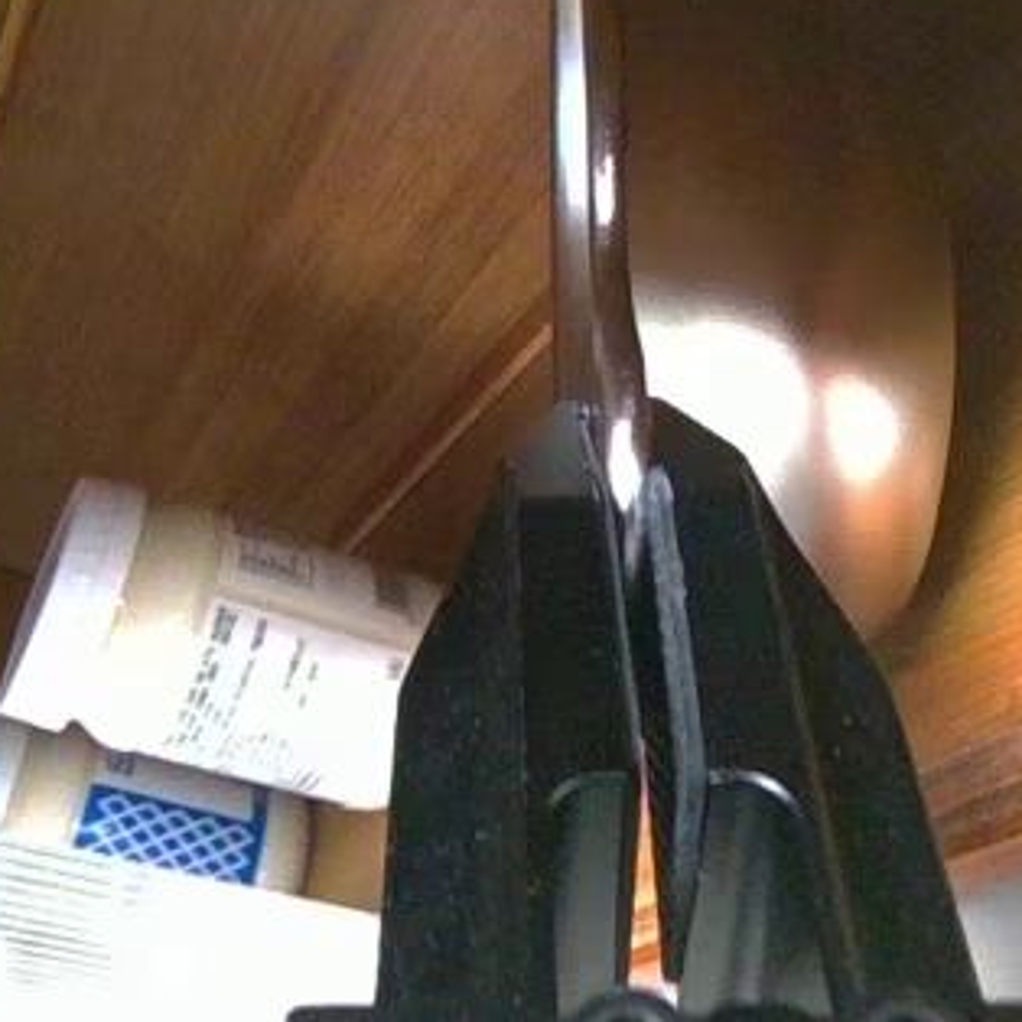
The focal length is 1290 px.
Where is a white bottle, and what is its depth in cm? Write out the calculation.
Pixel: (242, 659)
Edges: (188, 762), (254, 531)
Size in the image = sqrt((254 - 188)^2 + (762 - 531)^2) = 240 px
True size ≈ 5.5 cm
Depth = focal length * true size / size in the image = 1290 * 5.5 / 240 = 29.6 cm
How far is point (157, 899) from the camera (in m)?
0.217
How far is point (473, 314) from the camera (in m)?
0.317
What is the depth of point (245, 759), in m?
0.295
